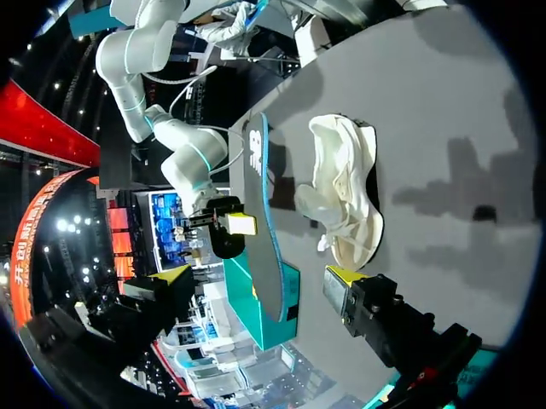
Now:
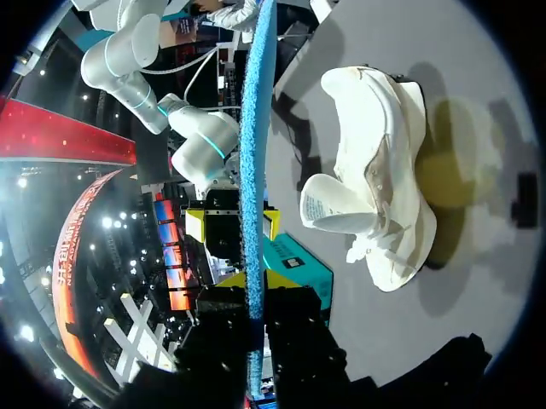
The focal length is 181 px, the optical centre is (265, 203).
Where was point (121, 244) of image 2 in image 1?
[73, 249]
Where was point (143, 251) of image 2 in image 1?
[96, 260]
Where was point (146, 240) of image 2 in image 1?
[98, 248]
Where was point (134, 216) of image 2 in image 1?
[88, 221]
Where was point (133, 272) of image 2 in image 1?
[86, 280]
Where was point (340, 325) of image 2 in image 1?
[308, 317]
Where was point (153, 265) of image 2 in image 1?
[106, 275]
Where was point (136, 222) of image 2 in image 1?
[89, 228]
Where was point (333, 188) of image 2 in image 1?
[313, 194]
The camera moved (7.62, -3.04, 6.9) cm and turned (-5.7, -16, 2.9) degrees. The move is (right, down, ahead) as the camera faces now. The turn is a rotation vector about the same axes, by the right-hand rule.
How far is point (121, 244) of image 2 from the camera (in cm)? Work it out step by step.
Match in image 1: (73, 249)
Lens distortion: too large to triangulate
Depth by eye ≈ 436.5 cm
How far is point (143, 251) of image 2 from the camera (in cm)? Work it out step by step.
Match in image 1: (96, 260)
Lens distortion: too large to triangulate
Depth by eye ≈ 545.9 cm
